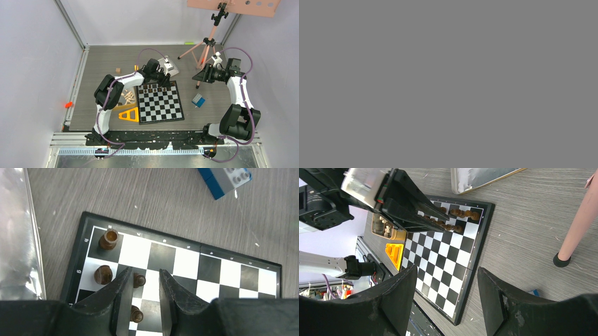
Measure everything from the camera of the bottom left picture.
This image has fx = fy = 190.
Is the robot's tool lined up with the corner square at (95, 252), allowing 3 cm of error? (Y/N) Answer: N
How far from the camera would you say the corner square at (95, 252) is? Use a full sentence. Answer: The camera sees the corner square at (95, 252) at a depth of 18.8 cm.
